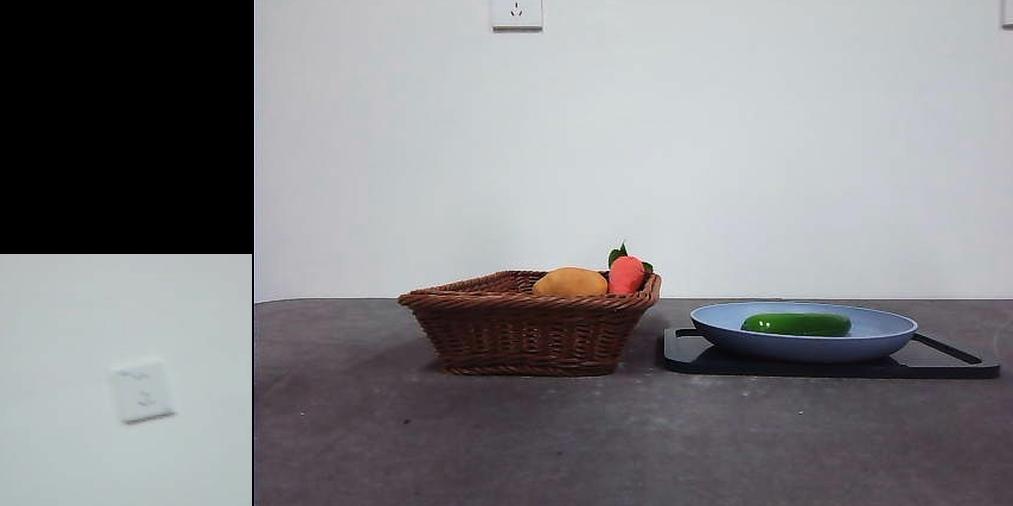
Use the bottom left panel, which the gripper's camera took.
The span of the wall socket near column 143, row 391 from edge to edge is 90 millimeters.
